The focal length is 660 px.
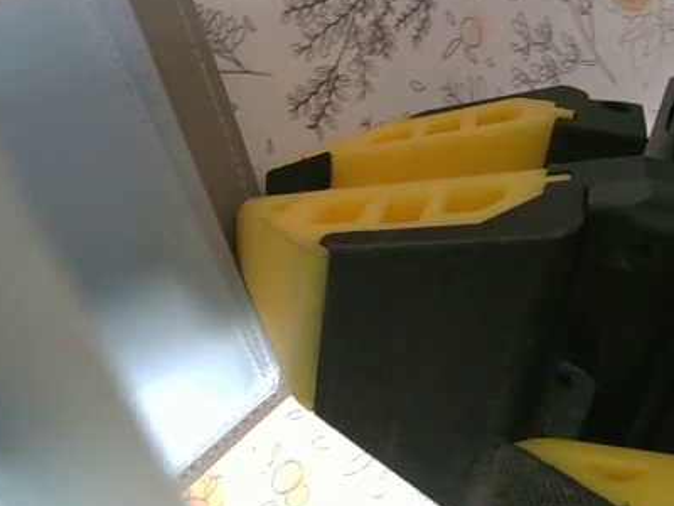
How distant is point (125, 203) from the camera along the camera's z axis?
118mm

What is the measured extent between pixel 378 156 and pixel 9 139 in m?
0.073

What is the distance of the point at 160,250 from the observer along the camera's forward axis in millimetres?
123

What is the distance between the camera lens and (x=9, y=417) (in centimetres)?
11.0

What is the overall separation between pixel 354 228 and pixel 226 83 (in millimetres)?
53

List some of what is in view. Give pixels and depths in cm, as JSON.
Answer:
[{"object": "card holder", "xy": [118, 204], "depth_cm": 11.7}]

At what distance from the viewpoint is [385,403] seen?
114 mm

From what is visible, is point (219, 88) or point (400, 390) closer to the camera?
point (400, 390)

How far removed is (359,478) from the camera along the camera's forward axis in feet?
0.578

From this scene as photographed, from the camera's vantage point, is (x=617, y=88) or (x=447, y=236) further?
(x=617, y=88)

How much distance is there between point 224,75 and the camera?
0.455 feet

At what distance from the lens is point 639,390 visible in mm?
102

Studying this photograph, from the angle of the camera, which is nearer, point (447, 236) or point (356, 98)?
point (447, 236)

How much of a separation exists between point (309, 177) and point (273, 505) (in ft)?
0.255

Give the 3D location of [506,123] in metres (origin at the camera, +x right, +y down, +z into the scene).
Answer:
(0.033, -0.026, 0.132)

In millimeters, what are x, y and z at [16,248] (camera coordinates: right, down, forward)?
(-53, -1, 103)

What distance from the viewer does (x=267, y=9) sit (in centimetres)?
14.4
